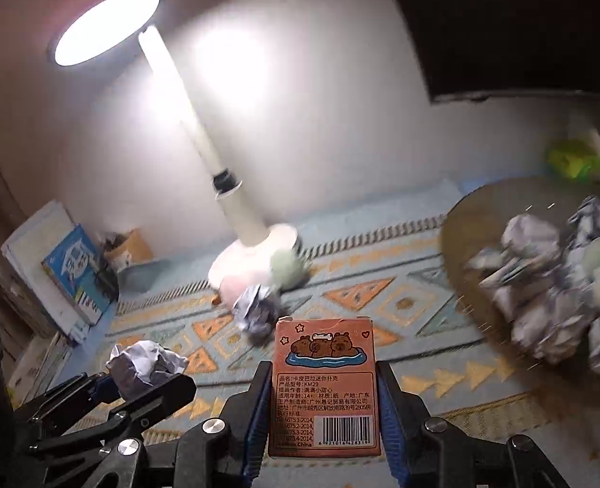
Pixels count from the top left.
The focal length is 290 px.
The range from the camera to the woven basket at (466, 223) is 23.8 cm.
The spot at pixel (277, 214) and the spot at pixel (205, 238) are 16.1 cm apart.
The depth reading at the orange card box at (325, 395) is 9.3 cm.
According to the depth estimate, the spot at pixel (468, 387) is 17.3 cm from the camera.
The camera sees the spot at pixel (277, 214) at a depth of 52.1 cm.
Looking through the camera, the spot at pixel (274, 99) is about 41.8 cm away.
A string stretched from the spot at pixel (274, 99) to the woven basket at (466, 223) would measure 33.3 cm.
